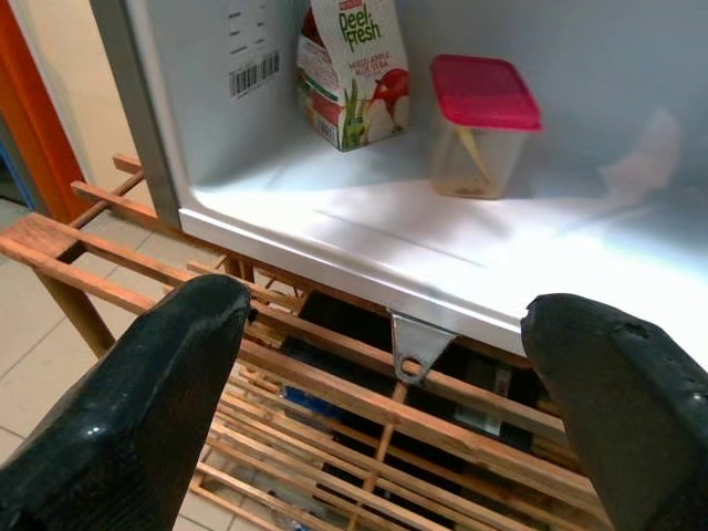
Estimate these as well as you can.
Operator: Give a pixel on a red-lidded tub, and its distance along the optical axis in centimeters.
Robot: (478, 123), 25.6 centimetres
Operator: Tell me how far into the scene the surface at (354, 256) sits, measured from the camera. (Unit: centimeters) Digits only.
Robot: 24.5
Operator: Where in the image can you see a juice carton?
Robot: (351, 69)
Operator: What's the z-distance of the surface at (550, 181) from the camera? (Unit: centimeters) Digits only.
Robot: 30.0
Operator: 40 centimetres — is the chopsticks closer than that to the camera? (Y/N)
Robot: Not visible
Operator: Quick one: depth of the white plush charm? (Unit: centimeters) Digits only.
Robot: Not in view
